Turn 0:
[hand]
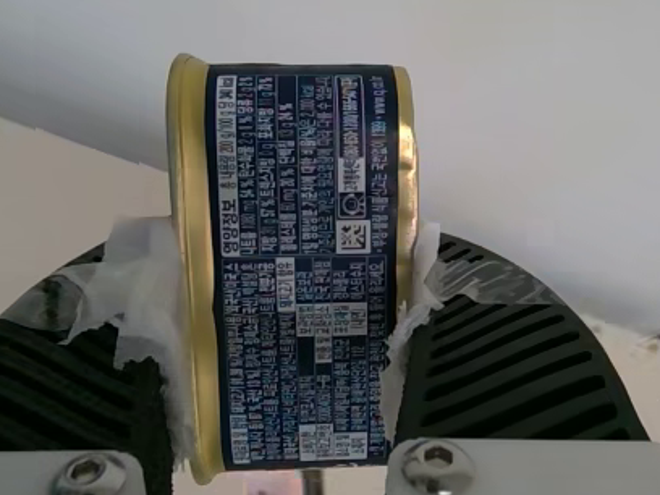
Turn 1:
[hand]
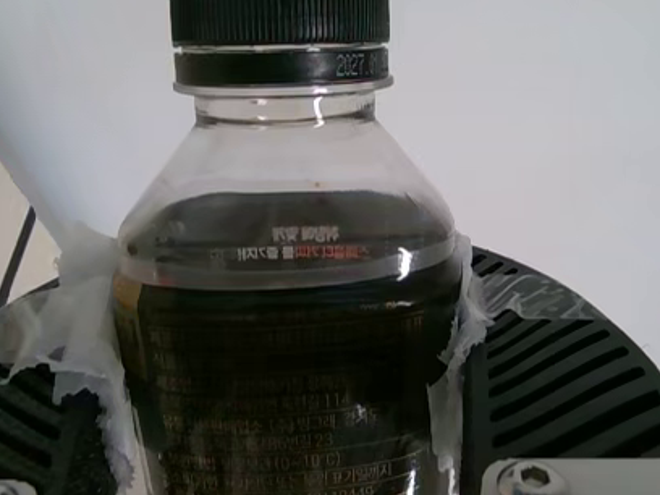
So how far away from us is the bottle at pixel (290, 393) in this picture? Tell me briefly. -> About 3.6 in.
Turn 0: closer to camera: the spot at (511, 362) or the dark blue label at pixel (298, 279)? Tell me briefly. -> Closer: the spot at (511, 362)
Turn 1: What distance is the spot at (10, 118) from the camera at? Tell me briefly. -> Approximately 24.9 in.
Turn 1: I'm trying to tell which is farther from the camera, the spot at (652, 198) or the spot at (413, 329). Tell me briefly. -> The spot at (652, 198), by depth.
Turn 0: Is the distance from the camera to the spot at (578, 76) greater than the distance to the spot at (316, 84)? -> Yep
